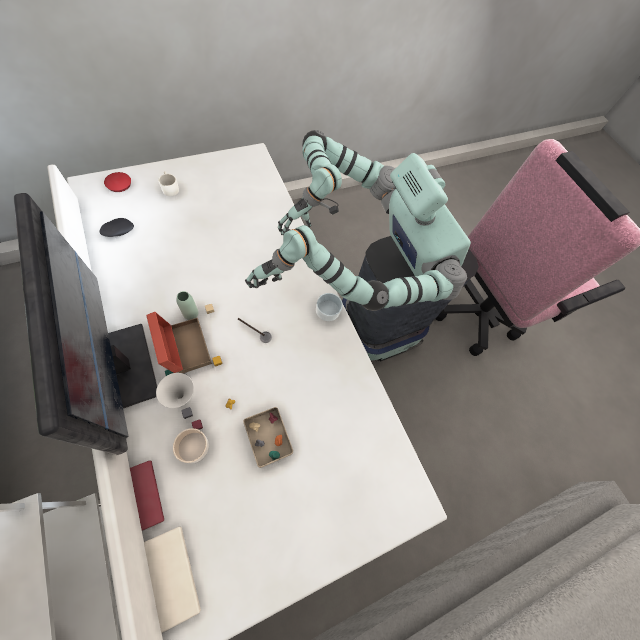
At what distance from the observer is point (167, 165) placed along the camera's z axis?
64.85 inches

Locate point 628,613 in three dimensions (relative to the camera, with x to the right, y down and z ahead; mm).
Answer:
(1052, 1001, 1219)

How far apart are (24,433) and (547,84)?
162.14 inches

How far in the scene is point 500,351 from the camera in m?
2.281

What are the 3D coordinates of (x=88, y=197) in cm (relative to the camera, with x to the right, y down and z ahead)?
(-98.2, -52.0, 151.7)

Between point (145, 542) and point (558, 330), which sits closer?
point (145, 542)

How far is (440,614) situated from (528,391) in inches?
52.11

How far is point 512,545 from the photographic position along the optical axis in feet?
5.110

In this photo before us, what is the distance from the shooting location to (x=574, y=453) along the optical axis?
2048 millimetres

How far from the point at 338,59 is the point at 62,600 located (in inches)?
103.71

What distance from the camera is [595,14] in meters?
2.359

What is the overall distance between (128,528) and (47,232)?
78.7cm

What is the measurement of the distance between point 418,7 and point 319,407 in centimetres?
210.0

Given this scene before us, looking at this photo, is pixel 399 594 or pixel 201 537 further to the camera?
pixel 399 594

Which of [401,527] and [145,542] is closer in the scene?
[145,542]

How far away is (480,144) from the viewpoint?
3010mm

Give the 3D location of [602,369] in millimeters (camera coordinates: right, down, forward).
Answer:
(1829, 320, 2313)

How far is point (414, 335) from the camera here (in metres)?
1.977

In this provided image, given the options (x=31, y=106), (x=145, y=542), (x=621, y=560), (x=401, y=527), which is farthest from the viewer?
(x=31, y=106)

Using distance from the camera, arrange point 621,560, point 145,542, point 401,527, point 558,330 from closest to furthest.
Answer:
1. point 145,542
2. point 401,527
3. point 621,560
4. point 558,330

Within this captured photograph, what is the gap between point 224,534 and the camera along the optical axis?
1.052 meters

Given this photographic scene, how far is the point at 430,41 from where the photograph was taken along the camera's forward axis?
6.764 ft

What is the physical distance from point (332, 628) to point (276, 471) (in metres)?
0.932
